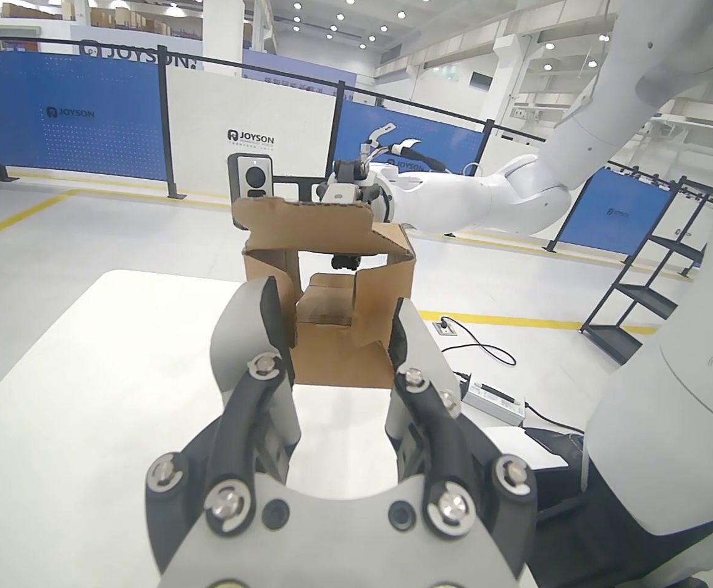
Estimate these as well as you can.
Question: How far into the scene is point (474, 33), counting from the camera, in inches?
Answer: That's 178.5 inches.

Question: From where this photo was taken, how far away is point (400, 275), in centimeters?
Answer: Roughly 13.1 centimeters.

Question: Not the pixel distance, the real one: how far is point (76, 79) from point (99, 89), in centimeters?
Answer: I get 18.2 centimeters.

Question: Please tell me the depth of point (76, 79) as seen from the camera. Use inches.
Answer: Maybe 81.3 inches.

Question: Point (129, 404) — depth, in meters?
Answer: Estimated at 0.329 meters.

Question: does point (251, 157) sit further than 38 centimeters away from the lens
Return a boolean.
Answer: false

